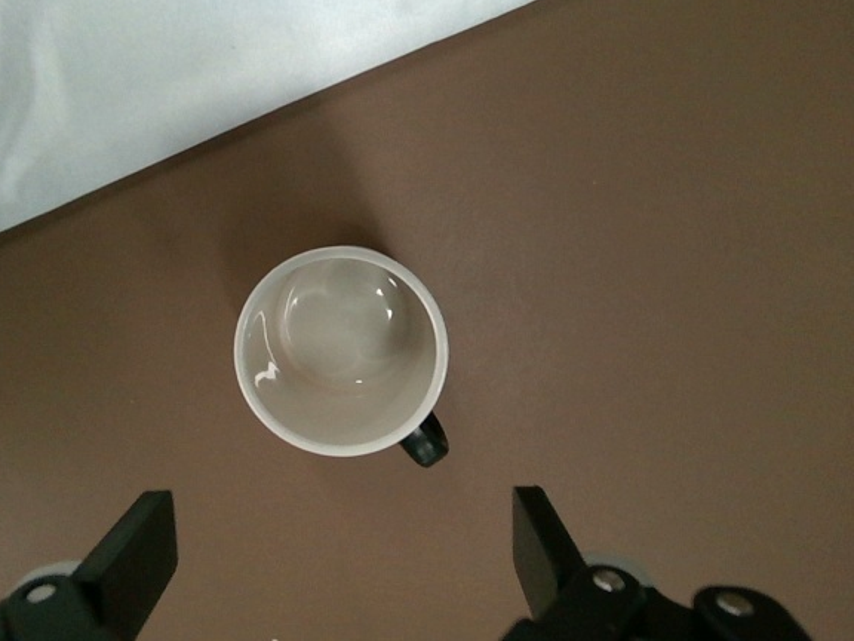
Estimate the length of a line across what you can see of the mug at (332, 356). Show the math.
True size ~ 9.6 cm
Edges: (234, 356), (448, 356)
Apparent size = 448 - 234 = 214 px
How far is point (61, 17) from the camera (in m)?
0.312
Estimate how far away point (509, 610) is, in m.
0.359
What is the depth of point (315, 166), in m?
0.326
